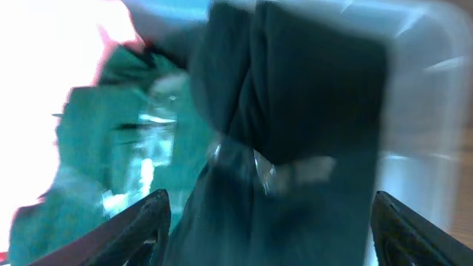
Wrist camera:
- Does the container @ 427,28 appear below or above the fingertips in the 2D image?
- above
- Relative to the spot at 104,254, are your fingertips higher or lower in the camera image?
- higher
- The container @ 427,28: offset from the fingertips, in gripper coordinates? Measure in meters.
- 0.098m to the right, 0.047m up, 0.107m forward
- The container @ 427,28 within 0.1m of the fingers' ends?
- no
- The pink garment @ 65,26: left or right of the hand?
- left
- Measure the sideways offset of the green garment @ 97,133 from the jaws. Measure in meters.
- 0.103m to the left
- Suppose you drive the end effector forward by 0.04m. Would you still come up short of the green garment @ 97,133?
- yes
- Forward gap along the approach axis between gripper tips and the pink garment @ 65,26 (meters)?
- roughly 0.126m
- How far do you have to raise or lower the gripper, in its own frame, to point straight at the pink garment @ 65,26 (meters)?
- 0.046m up
